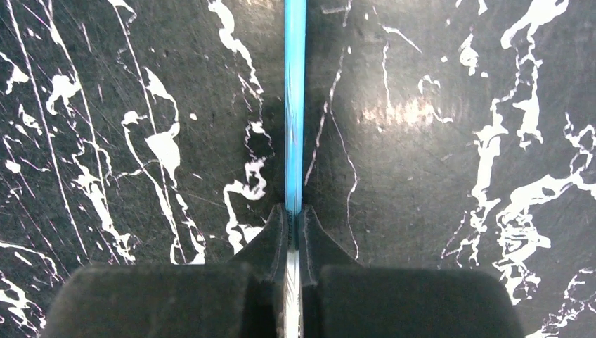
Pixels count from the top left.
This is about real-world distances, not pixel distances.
Please compute the straight-line distance between pixel [540, 175] and pixel [18, 240].
Answer: about 27.4 cm
Where along the depth axis is pixel [135, 53], counting from the camera?
Answer: about 12.1 cm
how far pixel [65, 22] from pixel [578, 163]
Answer: about 22.2 cm
